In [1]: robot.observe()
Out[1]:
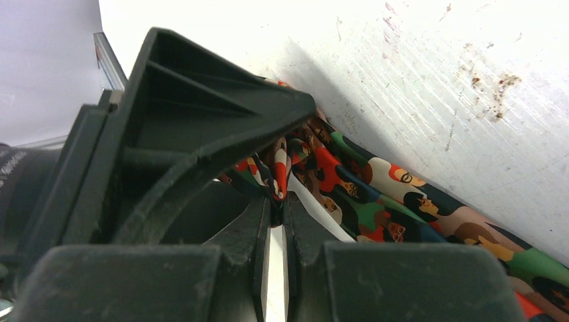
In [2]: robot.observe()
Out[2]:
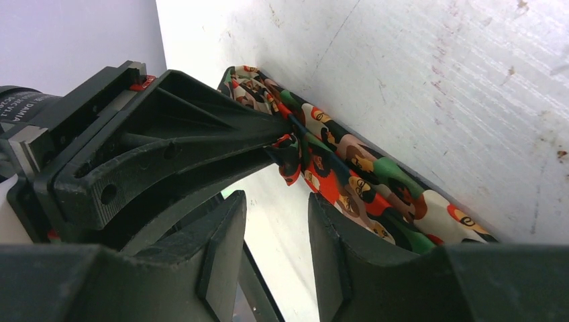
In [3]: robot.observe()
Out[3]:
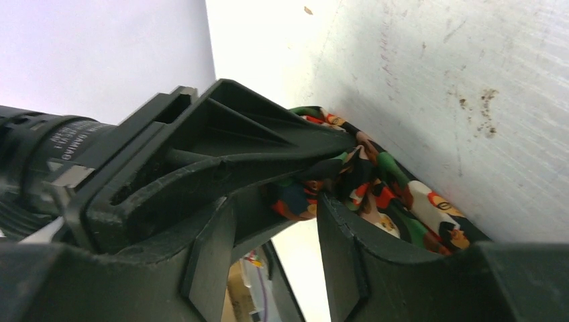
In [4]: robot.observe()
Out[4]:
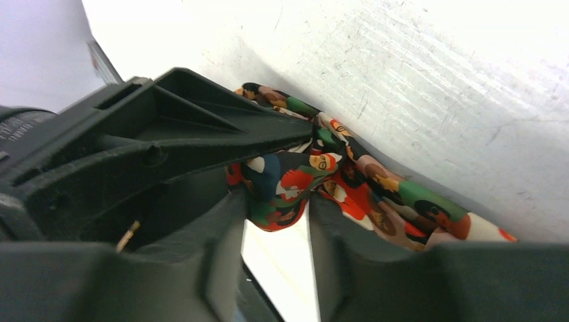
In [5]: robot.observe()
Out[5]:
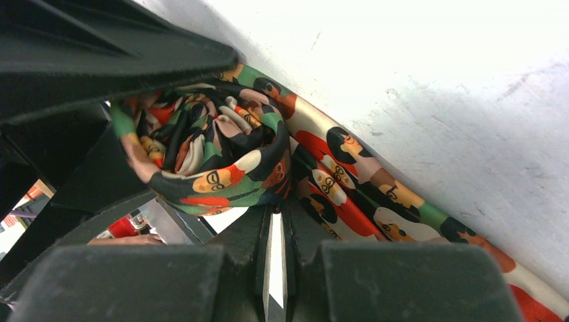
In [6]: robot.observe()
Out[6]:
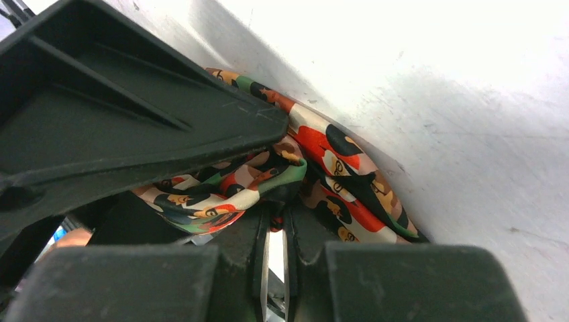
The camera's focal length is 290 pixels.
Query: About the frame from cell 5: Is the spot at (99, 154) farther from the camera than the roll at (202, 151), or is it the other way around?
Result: Of the spot at (99, 154) and the roll at (202, 151), the more distant from the viewpoint is the spot at (99, 154).
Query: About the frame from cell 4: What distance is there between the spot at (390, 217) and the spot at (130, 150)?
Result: The spot at (390, 217) and the spot at (130, 150) are 4.3 in apart.
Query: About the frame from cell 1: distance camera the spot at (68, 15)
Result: The camera is separated from the spot at (68, 15) by 20.6 in.
